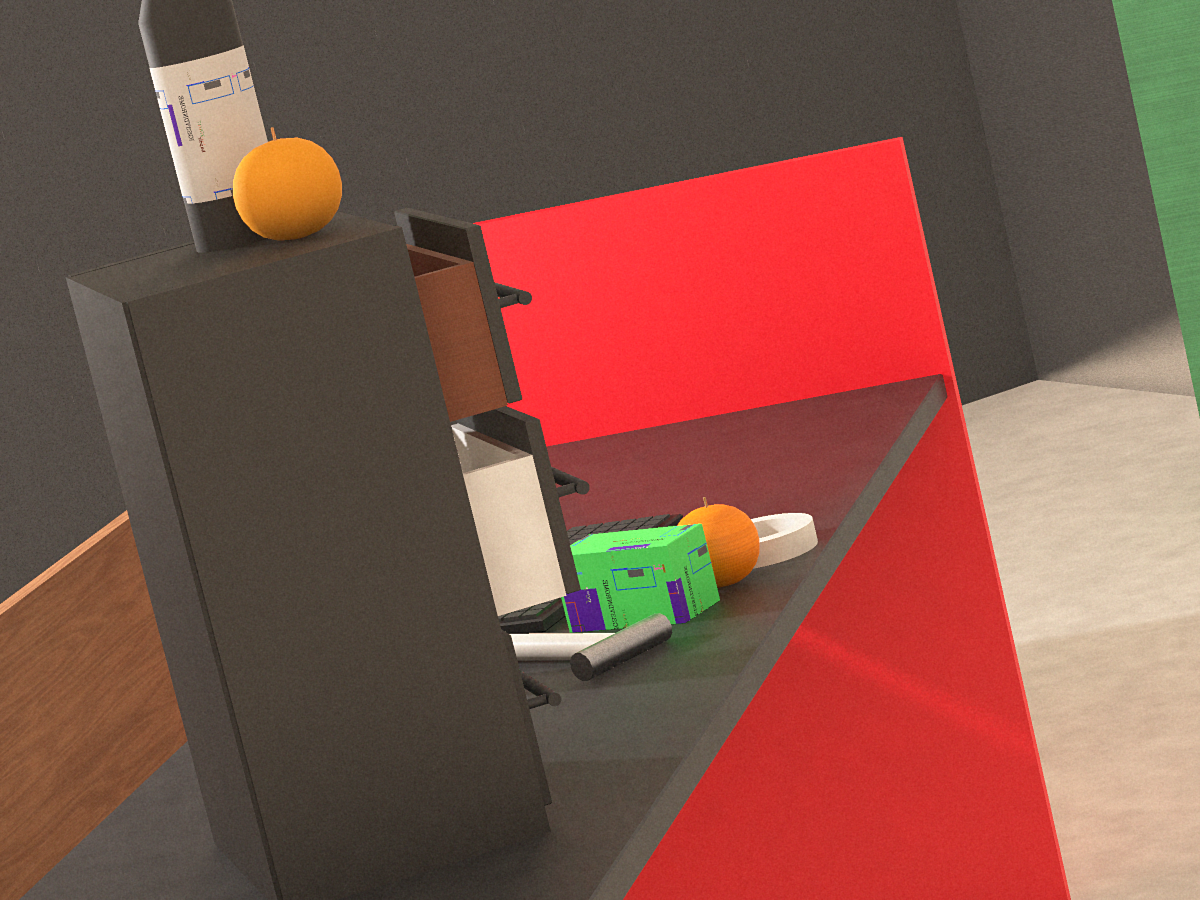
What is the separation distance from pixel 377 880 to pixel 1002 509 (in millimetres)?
3766

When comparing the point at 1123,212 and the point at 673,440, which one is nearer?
the point at 673,440

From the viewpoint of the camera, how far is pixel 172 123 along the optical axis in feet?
10.301

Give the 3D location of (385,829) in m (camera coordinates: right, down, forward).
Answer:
(-0.165, 0.291, 3.072)

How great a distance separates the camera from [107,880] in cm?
327.5

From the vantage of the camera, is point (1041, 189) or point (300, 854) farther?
point (1041, 189)

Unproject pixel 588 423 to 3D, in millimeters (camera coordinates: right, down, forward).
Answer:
(-13, -31, 4670)

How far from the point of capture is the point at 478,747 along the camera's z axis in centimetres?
308.6

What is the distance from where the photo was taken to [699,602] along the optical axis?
3698 millimetres

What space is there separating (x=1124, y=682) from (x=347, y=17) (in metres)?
2.213

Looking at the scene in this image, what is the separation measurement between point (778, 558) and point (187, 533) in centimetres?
95.4

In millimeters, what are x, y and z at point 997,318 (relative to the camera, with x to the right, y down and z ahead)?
(764, -253, 7688)

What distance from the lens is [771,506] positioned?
407.9cm

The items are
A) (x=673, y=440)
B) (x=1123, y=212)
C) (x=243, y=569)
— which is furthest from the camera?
(x=1123, y=212)

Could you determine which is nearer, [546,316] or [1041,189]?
[546,316]

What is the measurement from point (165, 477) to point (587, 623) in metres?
0.801

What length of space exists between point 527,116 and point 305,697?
13.995 feet

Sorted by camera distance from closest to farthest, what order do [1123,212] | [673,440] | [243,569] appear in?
[243,569] → [673,440] → [1123,212]

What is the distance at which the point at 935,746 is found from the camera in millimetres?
4667

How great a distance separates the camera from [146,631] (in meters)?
4.183

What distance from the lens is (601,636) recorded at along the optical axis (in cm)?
359.5

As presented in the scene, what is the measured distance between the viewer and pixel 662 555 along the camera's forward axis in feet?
12.025

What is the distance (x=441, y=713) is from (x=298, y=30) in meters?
4.087
